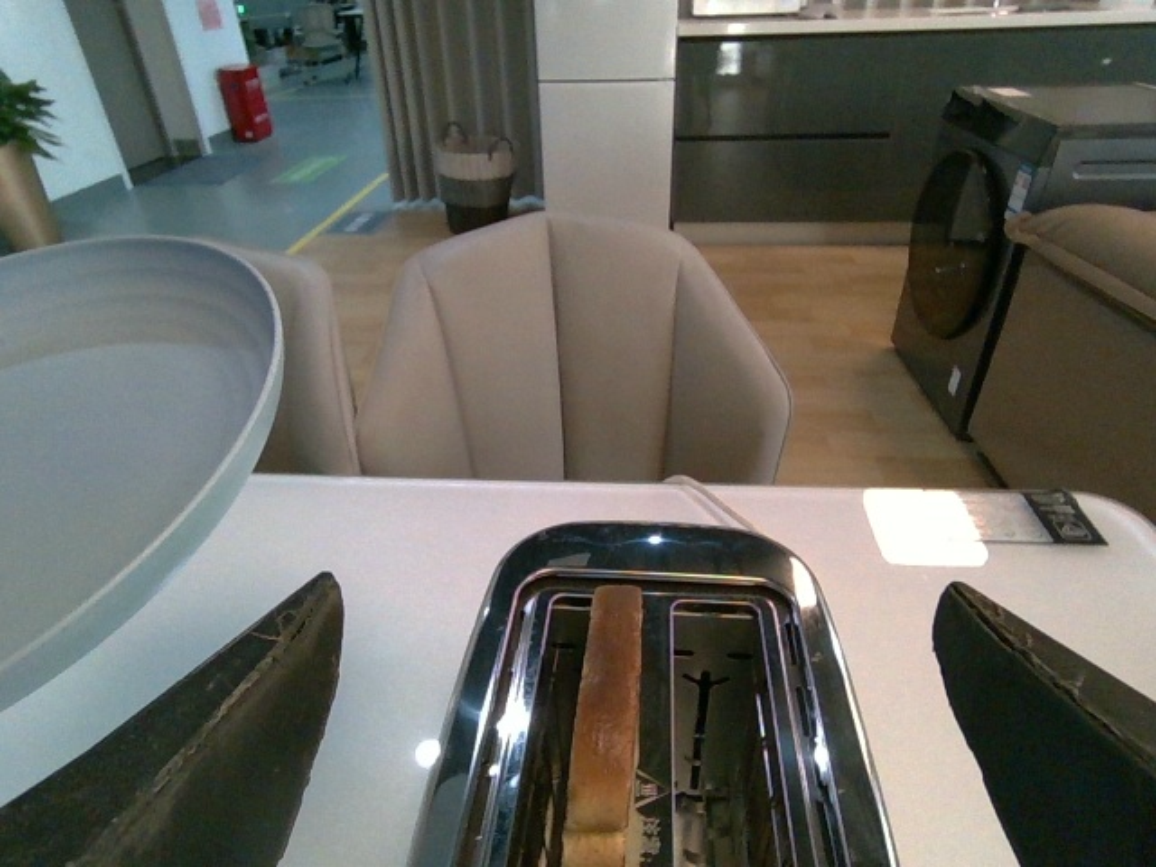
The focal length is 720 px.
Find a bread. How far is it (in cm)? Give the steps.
Pixel: (605, 721)
Edges: (576, 723), (638, 730)
Apparent size = √((638 − 576)² + (730 − 723)²) = 62 px
True size ≈ 1.8 cm
Distance = focal length × true size ÷ apparent size = 720 × 1.8 ÷ 62 = 20.9 cm
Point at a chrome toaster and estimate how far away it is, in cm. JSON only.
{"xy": [811, 721], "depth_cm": 25.6}
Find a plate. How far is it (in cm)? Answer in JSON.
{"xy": [127, 416], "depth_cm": 24.8}
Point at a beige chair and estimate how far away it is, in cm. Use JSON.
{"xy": [569, 354], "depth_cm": 87.7}
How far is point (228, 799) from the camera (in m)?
0.072
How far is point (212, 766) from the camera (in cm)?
6.9
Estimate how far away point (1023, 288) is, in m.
1.685
